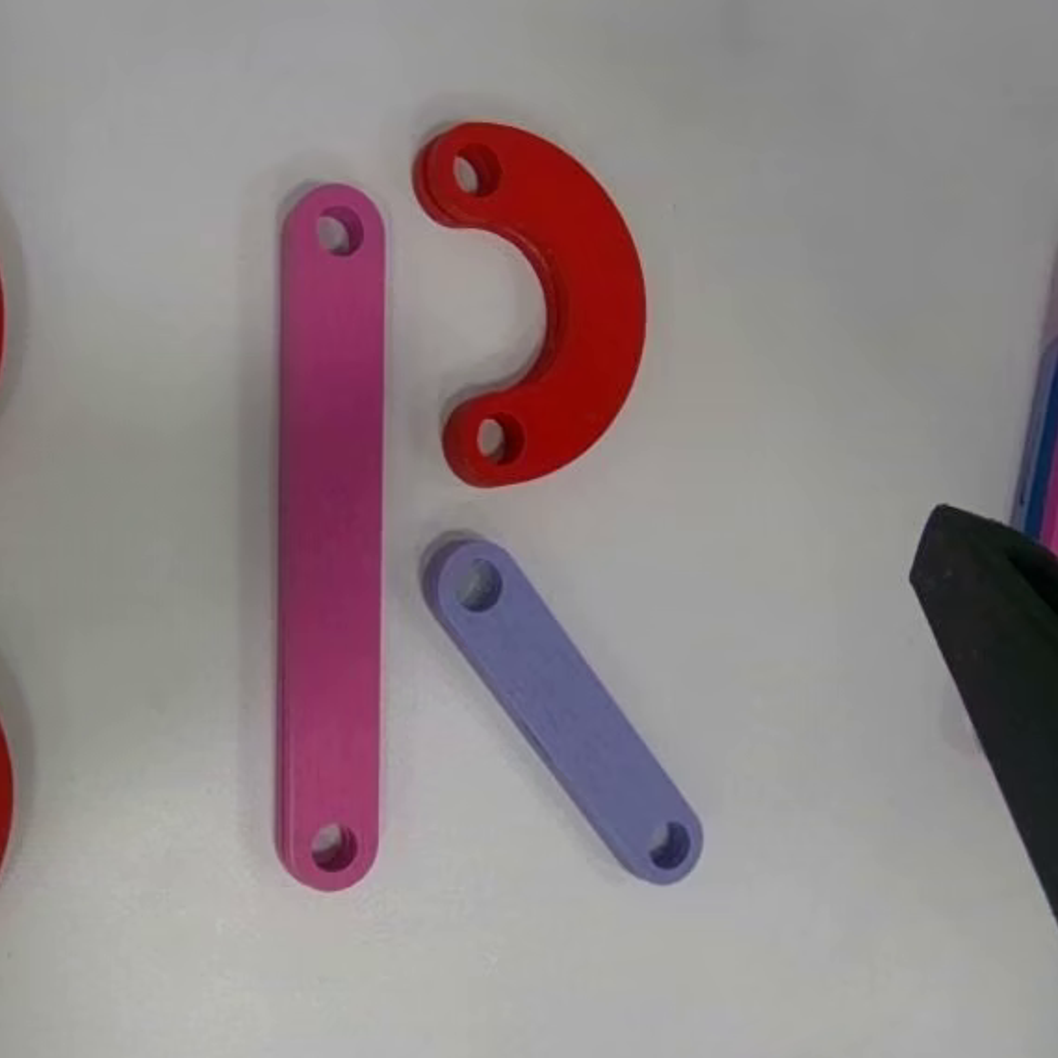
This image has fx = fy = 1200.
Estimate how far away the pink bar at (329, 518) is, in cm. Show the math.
Real span: about 13.0 cm
Edge pixels: (325, 890), (334, 186)
Apparent span = sqrt((334 - 325)^2 + (890 - 186)^2) = 704 px
Depth = focal length * real span / apparent span = 1200 * 13.0 / 704 = 22.2 cm
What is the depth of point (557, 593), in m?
0.246
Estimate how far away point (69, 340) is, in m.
0.209
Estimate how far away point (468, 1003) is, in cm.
24.3
